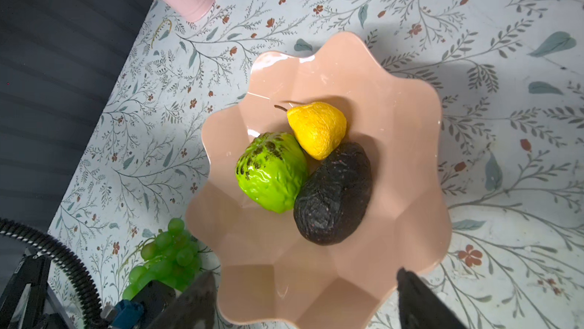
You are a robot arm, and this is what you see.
From the jaws, the lemon is off to the right as seen in the photo.
For the fruit bowl @ x=409, y=157 to get to the lemon, it must be dragged across the image to the left.
